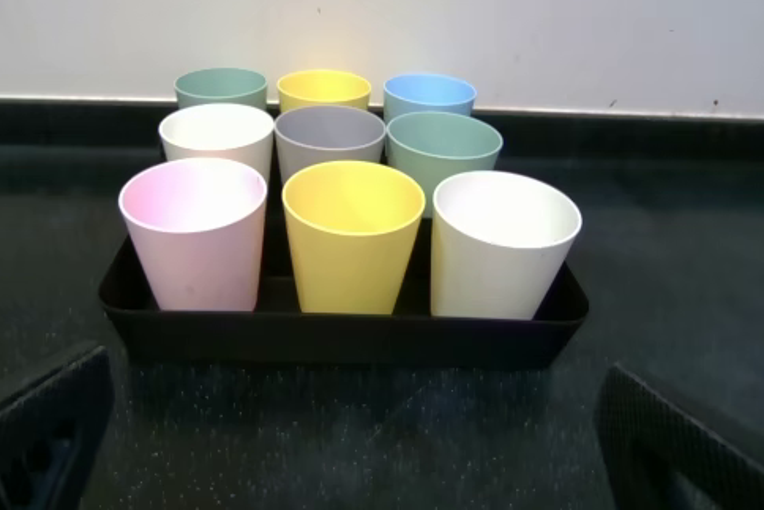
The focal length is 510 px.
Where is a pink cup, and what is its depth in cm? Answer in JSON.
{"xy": [193, 199], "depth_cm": 29.4}
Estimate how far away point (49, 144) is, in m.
0.507
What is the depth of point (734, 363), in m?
0.293
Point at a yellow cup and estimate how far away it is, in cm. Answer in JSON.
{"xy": [355, 201], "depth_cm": 30.1}
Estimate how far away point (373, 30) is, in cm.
47.3
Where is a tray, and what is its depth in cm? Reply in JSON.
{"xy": [273, 335], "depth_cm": 27.1}
